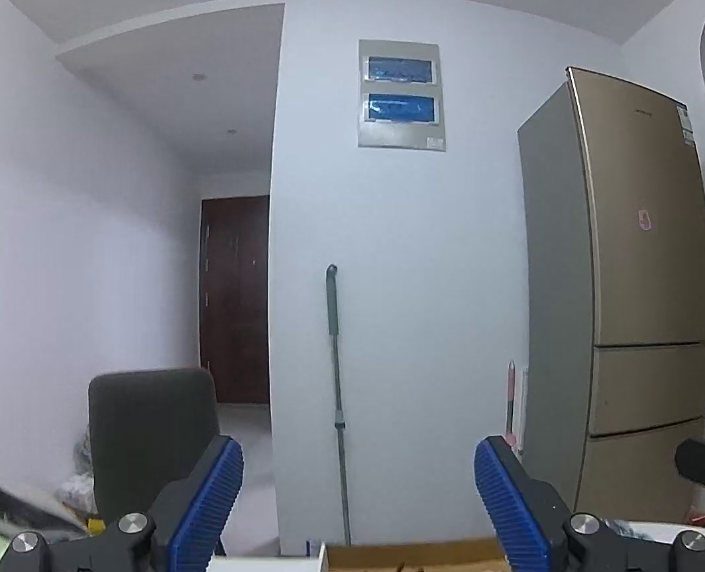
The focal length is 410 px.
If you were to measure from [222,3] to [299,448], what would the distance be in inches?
77.72

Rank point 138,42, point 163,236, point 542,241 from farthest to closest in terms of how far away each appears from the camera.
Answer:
point 163,236, point 138,42, point 542,241

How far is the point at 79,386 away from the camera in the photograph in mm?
1926

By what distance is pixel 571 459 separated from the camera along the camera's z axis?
100.9 centimetres

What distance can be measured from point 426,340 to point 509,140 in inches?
33.74

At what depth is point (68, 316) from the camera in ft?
6.154

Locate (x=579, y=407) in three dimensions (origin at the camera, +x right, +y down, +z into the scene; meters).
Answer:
(0.653, 0.333, 1.000)

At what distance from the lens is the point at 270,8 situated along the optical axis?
1.555m

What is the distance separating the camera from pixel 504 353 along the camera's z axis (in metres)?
1.416

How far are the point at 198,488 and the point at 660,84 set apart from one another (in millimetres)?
2171

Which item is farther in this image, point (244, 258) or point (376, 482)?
point (244, 258)

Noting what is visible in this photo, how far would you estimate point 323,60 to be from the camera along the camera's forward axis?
57.74 inches

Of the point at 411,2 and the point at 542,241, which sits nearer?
the point at 542,241

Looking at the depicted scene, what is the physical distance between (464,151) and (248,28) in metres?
1.253

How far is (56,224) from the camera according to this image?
5.748 feet

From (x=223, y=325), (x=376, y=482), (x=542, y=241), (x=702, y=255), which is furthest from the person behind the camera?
(x=223, y=325)

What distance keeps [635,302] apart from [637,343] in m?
0.116

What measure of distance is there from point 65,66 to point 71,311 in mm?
1432

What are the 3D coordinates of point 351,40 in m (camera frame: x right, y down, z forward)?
(-0.008, -1.026, 1.473)

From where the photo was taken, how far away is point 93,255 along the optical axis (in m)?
2.152

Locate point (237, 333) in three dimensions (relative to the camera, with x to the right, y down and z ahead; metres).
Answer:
(-1.164, 0.463, 3.991)

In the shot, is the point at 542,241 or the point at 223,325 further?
the point at 223,325

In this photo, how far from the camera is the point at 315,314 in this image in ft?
4.646
